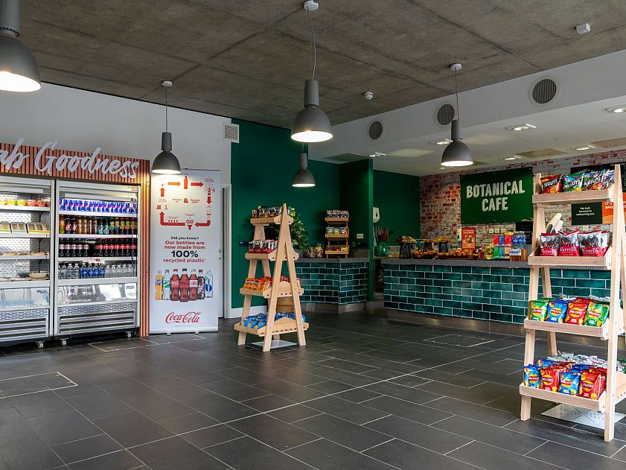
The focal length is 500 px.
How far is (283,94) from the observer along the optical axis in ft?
23.8

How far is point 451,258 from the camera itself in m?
7.33

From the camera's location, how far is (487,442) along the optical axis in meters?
2.96

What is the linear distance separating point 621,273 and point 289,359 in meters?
3.21

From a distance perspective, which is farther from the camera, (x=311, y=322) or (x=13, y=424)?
(x=311, y=322)

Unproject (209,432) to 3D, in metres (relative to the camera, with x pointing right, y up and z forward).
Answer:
(-0.66, -1.27, 3.20)

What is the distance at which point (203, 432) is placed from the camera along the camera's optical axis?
3.20 meters

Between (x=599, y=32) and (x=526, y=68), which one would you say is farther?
(x=526, y=68)

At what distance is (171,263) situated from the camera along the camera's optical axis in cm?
698

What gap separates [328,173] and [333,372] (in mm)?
5995

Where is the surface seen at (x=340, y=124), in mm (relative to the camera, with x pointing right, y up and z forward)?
(510, 2032, 9132)

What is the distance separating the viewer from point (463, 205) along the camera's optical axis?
36.3 feet

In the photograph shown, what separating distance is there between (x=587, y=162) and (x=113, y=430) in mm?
8930

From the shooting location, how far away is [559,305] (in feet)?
10.8

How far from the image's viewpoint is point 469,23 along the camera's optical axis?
4.91 m

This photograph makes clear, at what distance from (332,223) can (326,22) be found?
5316mm

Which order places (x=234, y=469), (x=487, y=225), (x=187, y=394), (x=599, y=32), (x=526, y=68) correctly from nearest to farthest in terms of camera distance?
(x=234, y=469), (x=187, y=394), (x=599, y=32), (x=526, y=68), (x=487, y=225)

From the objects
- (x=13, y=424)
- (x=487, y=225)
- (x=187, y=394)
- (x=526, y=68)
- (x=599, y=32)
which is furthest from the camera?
(x=487, y=225)

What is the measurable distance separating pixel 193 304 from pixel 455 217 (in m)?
6.67

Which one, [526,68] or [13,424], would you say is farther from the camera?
[526,68]

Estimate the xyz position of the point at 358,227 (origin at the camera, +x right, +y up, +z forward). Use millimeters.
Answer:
(906, 148, 9859)

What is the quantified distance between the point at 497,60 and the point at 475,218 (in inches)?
212

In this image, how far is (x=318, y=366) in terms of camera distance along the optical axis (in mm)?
4945
